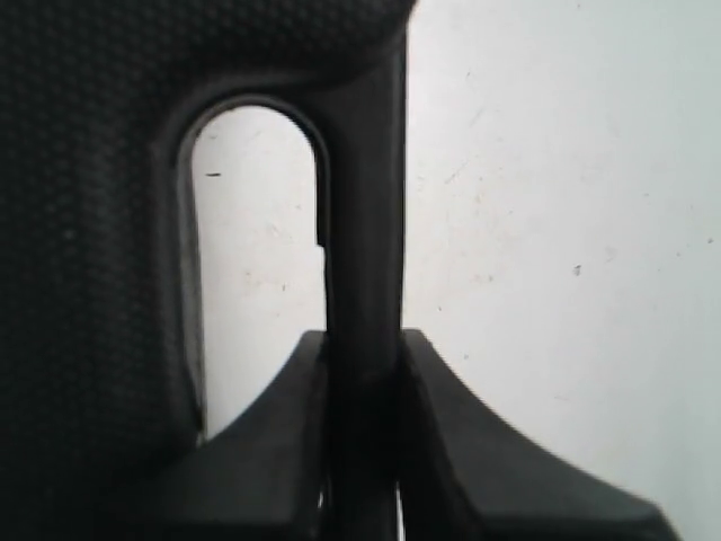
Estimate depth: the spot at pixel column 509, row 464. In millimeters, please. about 67mm
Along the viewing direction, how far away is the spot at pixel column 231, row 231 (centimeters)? about 17.1cm
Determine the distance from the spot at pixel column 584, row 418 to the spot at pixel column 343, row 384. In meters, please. about 0.194m
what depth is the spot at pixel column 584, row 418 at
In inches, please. about 10.0in
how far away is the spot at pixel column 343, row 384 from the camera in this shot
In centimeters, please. about 9.9cm
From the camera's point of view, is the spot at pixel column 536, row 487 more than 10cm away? nope
